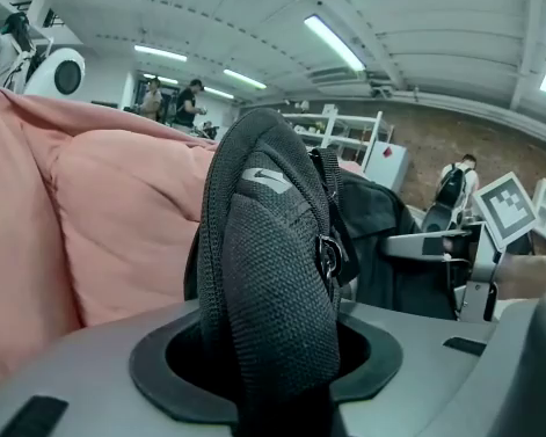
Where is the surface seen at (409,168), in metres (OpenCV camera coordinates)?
(2.487, -0.868, 2.664)

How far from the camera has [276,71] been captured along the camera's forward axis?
3.683 metres

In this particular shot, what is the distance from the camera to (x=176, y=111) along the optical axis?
7.664 ft

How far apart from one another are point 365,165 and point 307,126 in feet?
7.060

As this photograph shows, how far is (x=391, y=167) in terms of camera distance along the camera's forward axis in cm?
241.8

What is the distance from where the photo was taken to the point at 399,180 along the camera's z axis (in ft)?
8.483

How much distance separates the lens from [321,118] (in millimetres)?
3533

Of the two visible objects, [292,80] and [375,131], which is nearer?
[375,131]

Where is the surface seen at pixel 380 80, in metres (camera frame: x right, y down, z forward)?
(2.075, -2.564, 2.467)

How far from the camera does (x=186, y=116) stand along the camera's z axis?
96.75 inches

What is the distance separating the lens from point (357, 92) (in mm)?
3040

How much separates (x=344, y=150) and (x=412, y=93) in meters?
1.770

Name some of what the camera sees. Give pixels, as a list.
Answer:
- black mesh shoulder strap (273, 261)

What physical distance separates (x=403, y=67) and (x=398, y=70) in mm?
141

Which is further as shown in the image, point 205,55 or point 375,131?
point 205,55

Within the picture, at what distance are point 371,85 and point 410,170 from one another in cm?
180.8

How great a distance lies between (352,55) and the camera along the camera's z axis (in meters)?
1.794
